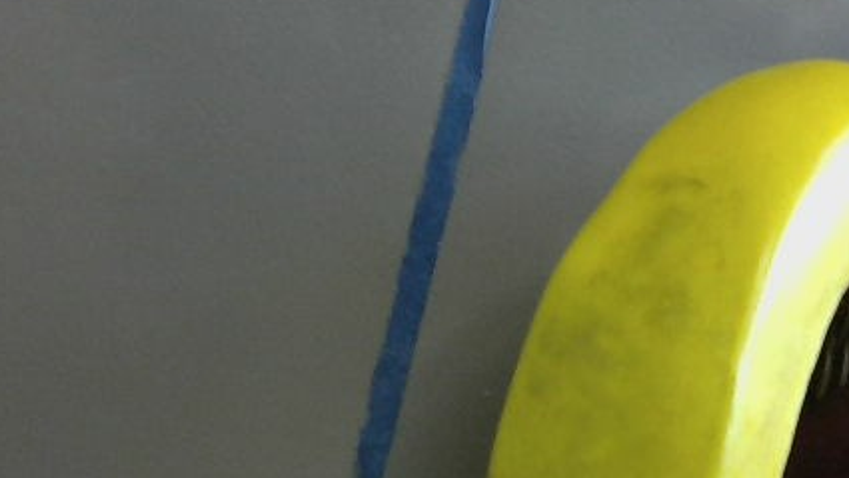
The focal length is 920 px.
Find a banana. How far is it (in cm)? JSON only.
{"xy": [690, 301], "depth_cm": 12.0}
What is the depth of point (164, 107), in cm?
26.5
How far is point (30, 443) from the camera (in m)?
0.26
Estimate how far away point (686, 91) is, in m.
0.28
